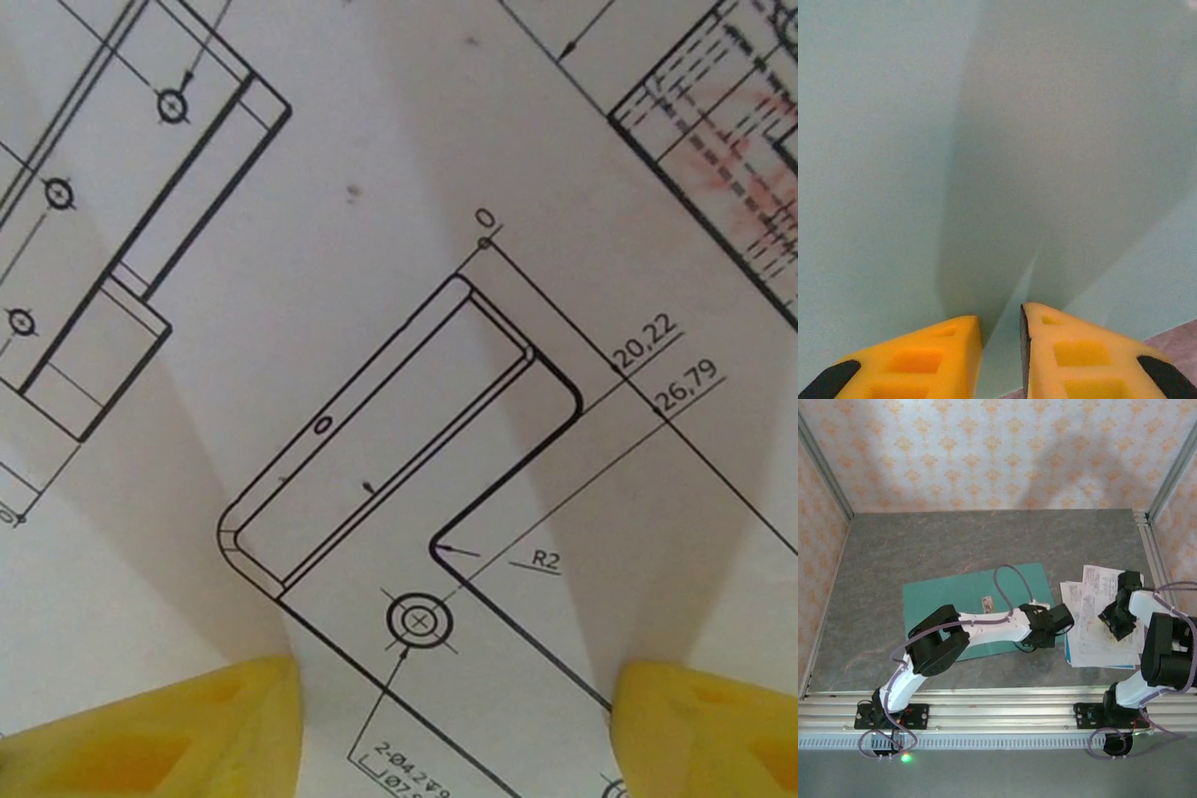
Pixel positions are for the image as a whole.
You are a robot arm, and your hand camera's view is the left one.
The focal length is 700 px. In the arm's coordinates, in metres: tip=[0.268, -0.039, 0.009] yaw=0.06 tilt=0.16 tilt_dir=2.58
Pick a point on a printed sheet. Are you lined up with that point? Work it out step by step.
Printed sheet: at (423, 360)
Going straight down, the gripper lands at: (467, 689)
Gap right in the image ≈ -0.004 m
Gap up in the image ≈ 0.046 m
Image right, in the arm's axes = (cos(yaw), sin(yaw)) = (cos(0.06), sin(0.06)) = (0.998, 0.060)
Image up, in the arm's axes = (-sin(yaw), cos(yaw)) = (-0.060, 0.998)
Move = gap right * image right + gap up * image up = -0.004 * (0.998, 0.060) + 0.046 * (-0.060, 0.998) = (-0.007, 0.046) m
Goal = tip + move = (0.268, -0.039) + (-0.007, 0.046) = (0.261, 0.007) m
Distance to move = sqrt((-0.007)^2 + 0.046^2) = 0.047 m
Lined up (within 0.02 m)? 0.047 >= 0.02, so no
